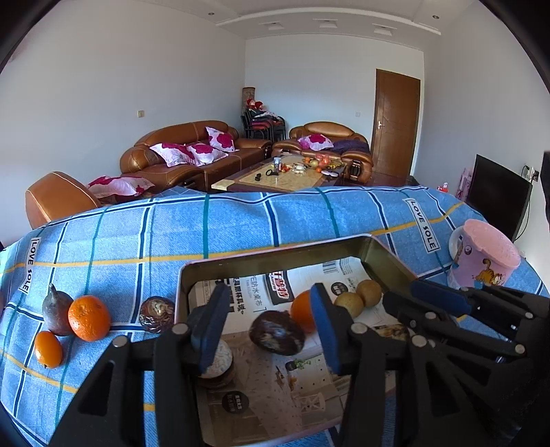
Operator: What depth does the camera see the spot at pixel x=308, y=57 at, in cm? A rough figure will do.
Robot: 291 centimeters
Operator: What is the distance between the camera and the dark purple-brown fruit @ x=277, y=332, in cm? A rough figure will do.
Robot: 14 centimeters
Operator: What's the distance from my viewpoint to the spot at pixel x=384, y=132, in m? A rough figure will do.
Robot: 3.20 meters
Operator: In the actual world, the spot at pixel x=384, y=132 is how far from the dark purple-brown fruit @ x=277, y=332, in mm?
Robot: 4263 millimeters
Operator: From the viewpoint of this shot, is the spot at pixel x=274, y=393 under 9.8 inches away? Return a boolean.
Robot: True
